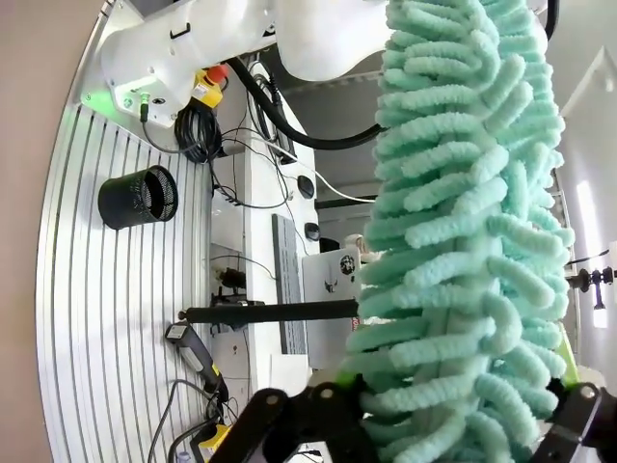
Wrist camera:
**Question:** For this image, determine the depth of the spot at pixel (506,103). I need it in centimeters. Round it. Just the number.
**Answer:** 10

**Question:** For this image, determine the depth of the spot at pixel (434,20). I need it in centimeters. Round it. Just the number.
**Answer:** 11

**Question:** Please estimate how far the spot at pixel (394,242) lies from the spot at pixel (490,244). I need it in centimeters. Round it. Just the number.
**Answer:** 3

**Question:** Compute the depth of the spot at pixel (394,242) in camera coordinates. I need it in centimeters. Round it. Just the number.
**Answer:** 11

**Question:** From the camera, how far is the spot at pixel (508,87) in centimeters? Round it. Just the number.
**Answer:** 9

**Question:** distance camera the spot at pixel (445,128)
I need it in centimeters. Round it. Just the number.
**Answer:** 10

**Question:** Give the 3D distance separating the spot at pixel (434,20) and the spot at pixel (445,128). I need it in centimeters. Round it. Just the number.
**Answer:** 5

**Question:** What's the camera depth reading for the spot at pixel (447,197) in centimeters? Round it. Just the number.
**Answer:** 10

